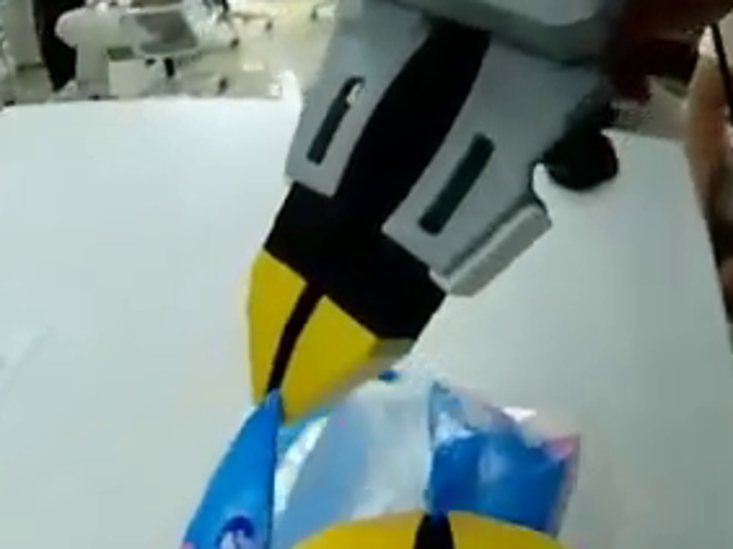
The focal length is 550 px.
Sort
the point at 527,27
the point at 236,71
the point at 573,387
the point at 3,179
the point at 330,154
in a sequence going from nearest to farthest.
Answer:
the point at 527,27
the point at 330,154
the point at 573,387
the point at 3,179
the point at 236,71

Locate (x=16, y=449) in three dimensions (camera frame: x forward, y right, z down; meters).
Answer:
(0.352, -0.280, 0.137)

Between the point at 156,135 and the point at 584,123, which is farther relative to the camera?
the point at 156,135

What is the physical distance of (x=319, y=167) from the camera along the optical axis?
151 mm

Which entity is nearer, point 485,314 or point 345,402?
point 345,402

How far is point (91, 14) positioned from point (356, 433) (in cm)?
247.1

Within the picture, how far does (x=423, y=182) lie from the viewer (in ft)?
0.44

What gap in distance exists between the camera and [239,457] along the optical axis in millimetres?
147

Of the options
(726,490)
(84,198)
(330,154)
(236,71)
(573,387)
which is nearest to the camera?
(330,154)

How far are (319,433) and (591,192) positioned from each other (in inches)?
17.93

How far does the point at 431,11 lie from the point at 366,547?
0.418 feet

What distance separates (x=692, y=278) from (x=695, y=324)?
0.187 feet

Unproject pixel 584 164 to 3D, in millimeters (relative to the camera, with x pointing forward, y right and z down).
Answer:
(516, 219, -112)

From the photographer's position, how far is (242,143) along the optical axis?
0.65 metres

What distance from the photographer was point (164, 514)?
314 mm

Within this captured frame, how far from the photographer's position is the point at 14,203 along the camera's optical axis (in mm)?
616

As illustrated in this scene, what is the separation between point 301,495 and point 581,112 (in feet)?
0.39

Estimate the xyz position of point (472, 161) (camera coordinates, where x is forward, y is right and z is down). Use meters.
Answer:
(0.130, 0.026, -0.027)

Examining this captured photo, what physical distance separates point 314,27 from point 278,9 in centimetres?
56.6

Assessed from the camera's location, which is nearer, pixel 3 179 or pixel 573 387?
pixel 573 387

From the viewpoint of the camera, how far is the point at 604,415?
336 millimetres

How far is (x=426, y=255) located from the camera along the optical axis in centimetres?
13.2

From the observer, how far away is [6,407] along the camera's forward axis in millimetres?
382
